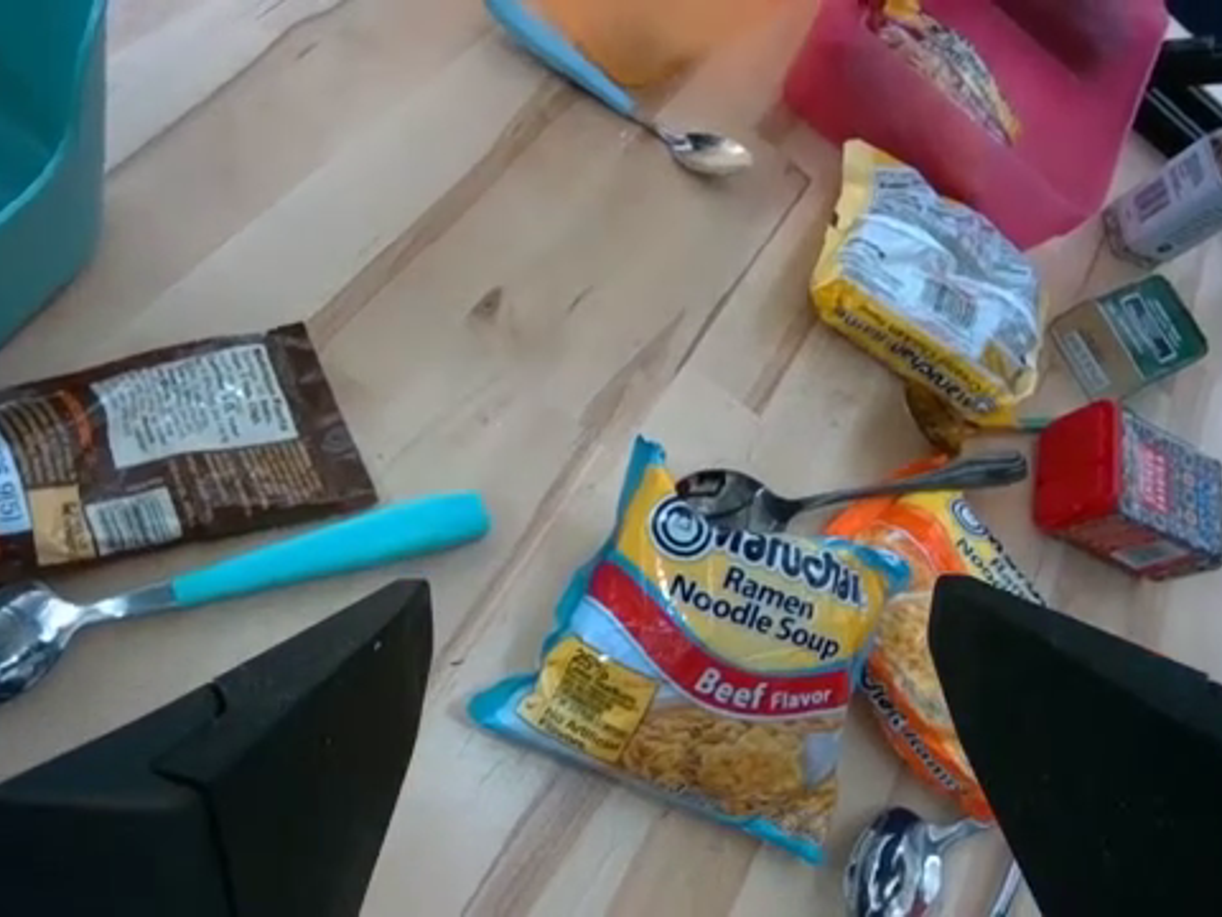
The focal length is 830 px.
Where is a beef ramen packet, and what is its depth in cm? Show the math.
Location: (686, 691)
Edge pixels: (642, 789), (745, 534)
Span in the image = √((745 - 642)² + (789 - 534)²) = 275 px
Real span ≈ 9.8 cm
Distance = focal length · real span / span in the image = 830 · 9.8 / 275 = 29.6 cm
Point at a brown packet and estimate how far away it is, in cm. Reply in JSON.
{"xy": [171, 447], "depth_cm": 27.4}
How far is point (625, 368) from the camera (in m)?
0.37
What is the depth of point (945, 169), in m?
0.45
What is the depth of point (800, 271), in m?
0.43
